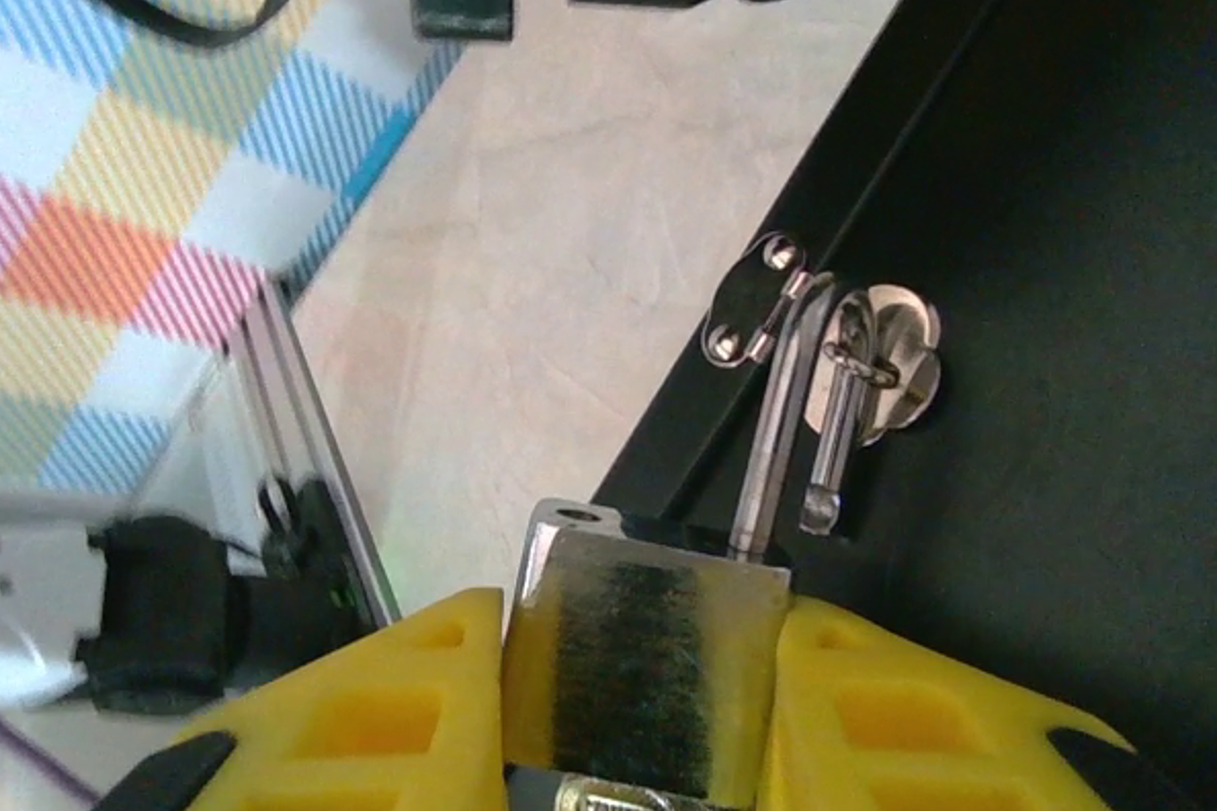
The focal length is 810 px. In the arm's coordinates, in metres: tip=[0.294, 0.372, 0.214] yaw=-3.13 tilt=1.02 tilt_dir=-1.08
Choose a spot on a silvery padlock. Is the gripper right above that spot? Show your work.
Silvery padlock: pixel (634, 666)
Going straight down, the gripper lands at: (636, 644)
Gap right in the picture ≈ 0.007 m
Gap up in the picture ≈ -0.003 m
Picture right, in the arm's axes = (cos(yaw), sin(yaw)) = (cos(-3.13), sin(-3.13)) = (-1.000, -0.012)
Picture up, in the arm's axes = (-sin(yaw), cos(yaw)) = (0.012, -1.000)
Move = gap right · picture right + gap up · picture up = 0.007 · (-1.000, -0.012) + (-0.003) · (0.012, -1.000) = (-0.007, 0.003) m
New position = tip + move = (0.294, 0.372) + (-0.007, 0.003) = (0.287, 0.375) m
Distance to move = √((-0.007)² + 0.003²) = 0.008 m
Lined up (within 0.02 m)? 0.008 < 0.02, so yes
